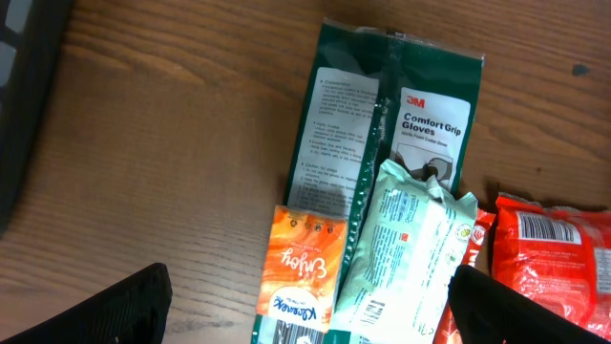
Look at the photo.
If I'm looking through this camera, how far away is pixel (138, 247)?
That's 242 mm.
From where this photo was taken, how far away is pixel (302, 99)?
Depth: 255 mm.
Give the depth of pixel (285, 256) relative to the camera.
Close to 206 mm.
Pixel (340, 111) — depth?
Estimated at 247 mm.
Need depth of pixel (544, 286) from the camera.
Roughly 219 mm.
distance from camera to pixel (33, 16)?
That's 206 mm.
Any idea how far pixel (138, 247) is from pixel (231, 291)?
80 mm or so.
